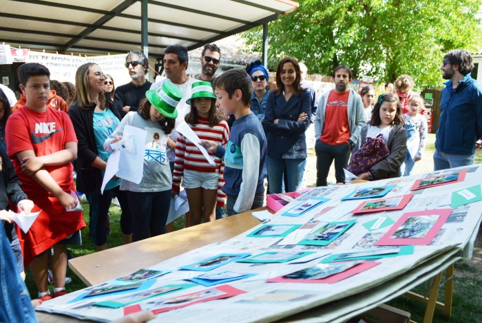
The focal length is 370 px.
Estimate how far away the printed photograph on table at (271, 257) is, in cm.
123.1
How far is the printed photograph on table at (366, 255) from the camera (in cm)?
101.9
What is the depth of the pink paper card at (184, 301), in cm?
83.9
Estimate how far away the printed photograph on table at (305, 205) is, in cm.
196.7
